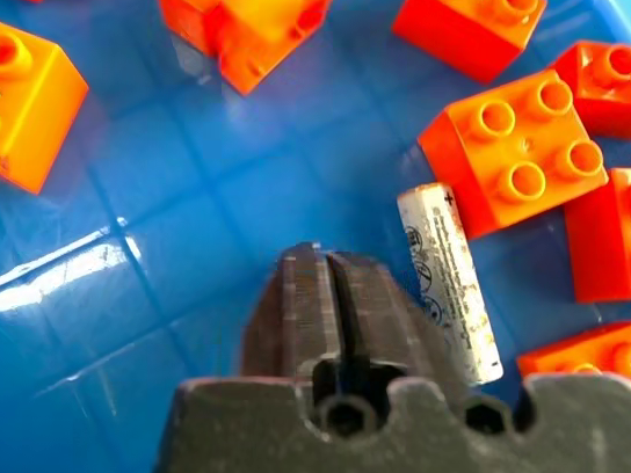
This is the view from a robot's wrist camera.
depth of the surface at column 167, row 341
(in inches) It's 4.3 in away.
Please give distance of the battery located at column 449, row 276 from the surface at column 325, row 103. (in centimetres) Somewhere around 5.8 cm.
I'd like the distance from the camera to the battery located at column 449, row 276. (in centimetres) That's 11.0 cm.
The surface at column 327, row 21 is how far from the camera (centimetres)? Around 13.2 cm.
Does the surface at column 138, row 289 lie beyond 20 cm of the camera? No
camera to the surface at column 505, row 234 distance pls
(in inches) I'd say 5.0 in.
